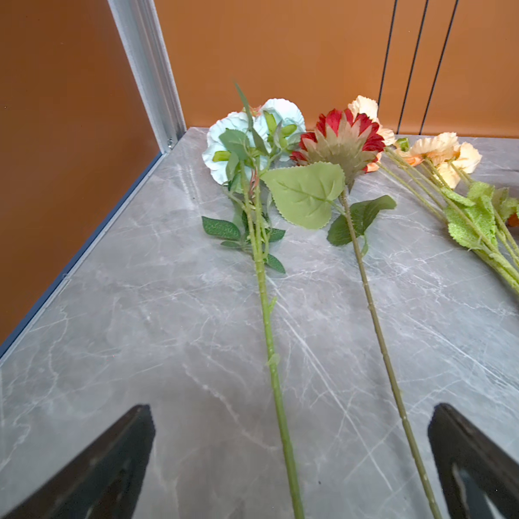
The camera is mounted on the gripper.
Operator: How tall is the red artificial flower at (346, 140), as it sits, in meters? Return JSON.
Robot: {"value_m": 0.074}
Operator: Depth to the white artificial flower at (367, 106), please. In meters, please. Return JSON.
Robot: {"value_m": 0.359}
